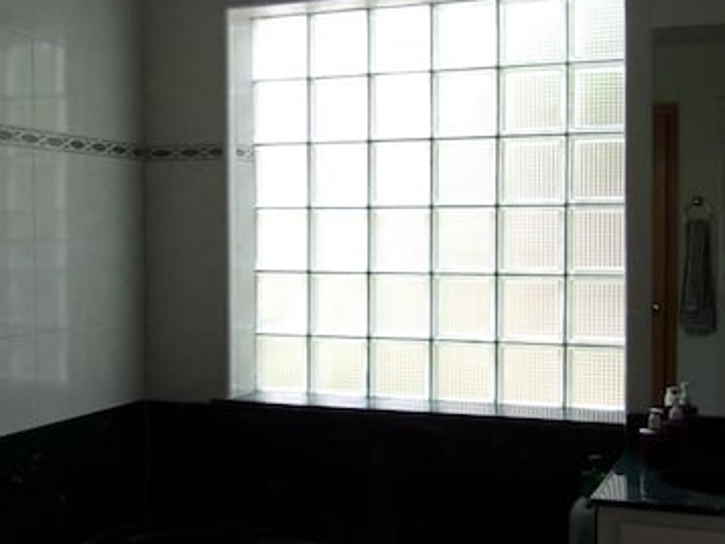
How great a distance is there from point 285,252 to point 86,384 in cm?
74

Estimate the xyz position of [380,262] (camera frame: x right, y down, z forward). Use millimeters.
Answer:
(58, -29, 3041)

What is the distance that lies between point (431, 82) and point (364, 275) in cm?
64

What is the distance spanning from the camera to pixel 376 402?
2.92 meters

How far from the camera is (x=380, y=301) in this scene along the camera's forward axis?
3043mm

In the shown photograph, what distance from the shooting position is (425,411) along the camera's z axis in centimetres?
281

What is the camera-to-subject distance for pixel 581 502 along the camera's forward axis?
2453 mm

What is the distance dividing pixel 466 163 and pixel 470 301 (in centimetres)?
42

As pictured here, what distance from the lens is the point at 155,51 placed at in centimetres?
314

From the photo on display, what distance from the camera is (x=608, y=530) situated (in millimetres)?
2158

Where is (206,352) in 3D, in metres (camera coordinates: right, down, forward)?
(-0.50, 0.26, 3.10)

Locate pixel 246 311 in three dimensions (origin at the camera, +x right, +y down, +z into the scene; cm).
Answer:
(-37, 13, 315)

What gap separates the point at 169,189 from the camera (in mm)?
3134

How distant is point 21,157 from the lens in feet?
8.67

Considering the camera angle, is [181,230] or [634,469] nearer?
[634,469]

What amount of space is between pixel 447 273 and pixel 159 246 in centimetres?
94

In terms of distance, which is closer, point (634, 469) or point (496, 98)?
point (634, 469)

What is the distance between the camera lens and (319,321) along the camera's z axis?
314 cm

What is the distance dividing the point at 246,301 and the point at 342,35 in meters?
0.91

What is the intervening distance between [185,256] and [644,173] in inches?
57.1
